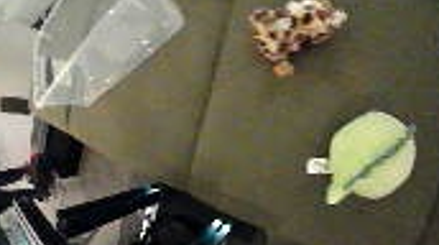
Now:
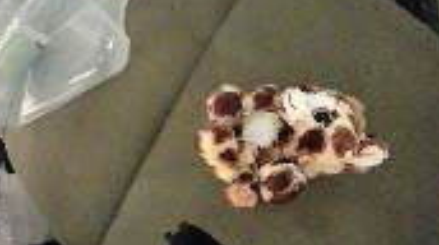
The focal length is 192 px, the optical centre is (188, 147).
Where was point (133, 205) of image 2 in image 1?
[215, 108]
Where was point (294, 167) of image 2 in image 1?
[305, 31]
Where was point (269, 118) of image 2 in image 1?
[284, 17]
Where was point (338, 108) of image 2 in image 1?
[315, 2]
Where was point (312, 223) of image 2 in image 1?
[331, 75]
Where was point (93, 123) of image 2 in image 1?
[166, 70]
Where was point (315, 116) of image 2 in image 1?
[305, 8]
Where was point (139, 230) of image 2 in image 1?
[223, 124]
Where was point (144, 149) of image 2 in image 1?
[212, 70]
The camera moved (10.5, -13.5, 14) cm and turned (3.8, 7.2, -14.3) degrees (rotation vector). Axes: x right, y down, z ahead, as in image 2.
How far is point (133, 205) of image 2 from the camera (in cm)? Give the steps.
Same point in image 1: (215, 108)
Lens distortion: small
With the camera's turn undone = (215, 108) rotated by (-3.8, -7.2, 14.3) degrees = (198, 126)
Disparity in y = 126 - 205 = -79 px
Pixels from centre = 126 - 147 = -21 px
Depth = (focal length * move down - pixels from centre * move ahead) / disparity = (192 * (-13.5) - (-21) * 14) / (-79) = (-2592 - (-294)) / (-79) = -2298 / (-79) = 29.1 cm
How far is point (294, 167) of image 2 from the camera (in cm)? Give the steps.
Same point in image 1: (305, 31)
Lens distortion: too large to triangulate
Depth: about 13.6 cm
